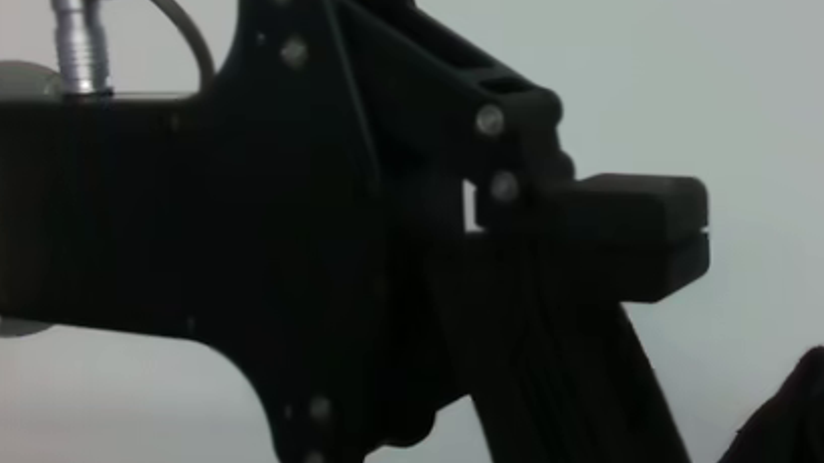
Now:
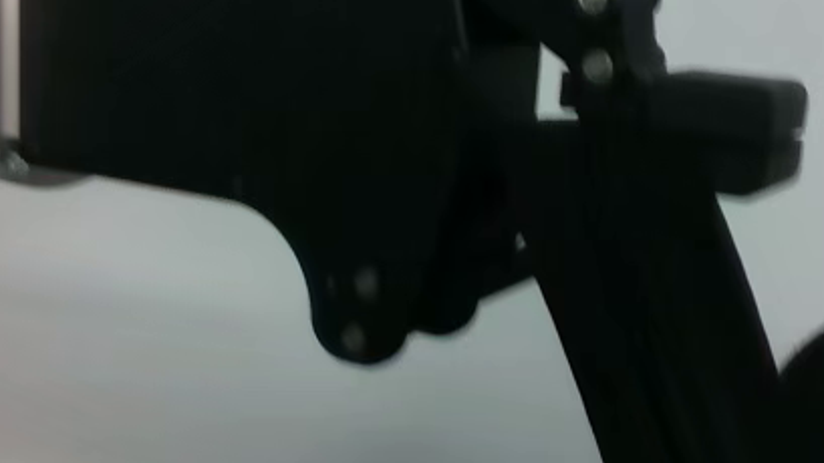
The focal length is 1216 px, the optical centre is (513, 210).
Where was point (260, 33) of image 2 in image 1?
[194, 175]
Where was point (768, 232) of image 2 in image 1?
[755, 276]
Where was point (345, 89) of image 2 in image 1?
[275, 221]
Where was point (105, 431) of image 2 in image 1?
out of view
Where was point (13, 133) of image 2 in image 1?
out of view
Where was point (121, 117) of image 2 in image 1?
[76, 265]
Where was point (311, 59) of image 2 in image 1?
[241, 196]
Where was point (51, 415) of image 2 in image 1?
out of view
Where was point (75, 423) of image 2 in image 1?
out of view
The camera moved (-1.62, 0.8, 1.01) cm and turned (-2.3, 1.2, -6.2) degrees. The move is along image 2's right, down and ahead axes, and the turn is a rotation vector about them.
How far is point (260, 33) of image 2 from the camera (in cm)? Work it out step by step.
In image 1: (194, 175)
Lens distortion: small
With the camera's turn undone = (194, 175) rotated by (2.3, -1.2, 6.2) degrees = (174, 90)
Parallax in x = 174 - 260 = -86 px
Pixels from centre = 174 - 513 = -339 px
Depth = (focal length * move right - pixels from centre * move ahead) / parallax = (1216 * (-1.62) - (-339) * 1.01) / (-86) = (-1969.92 - (-342.39)) / (-86) = -1627.53 / (-86) = 18.9 cm
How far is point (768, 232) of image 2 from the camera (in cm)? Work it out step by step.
In image 1: (755, 276)
Lens distortion: small
With the camera's turn undone = (755, 276) rotated by (2.3, -1.2, 6.2) degrees = (722, 251)
Parallax in x = 722 - 768 = -46 px
Pixels from centre = 722 - 513 = 209 px
Depth = (focal length * move right - pixels from centre * move ahead) / parallax = (1216 * (-1.62) - 209 * 1.01) / (-46) = (-1969.92 - 211.09) / (-46) = -2181.01 / (-46) = 47.4 cm
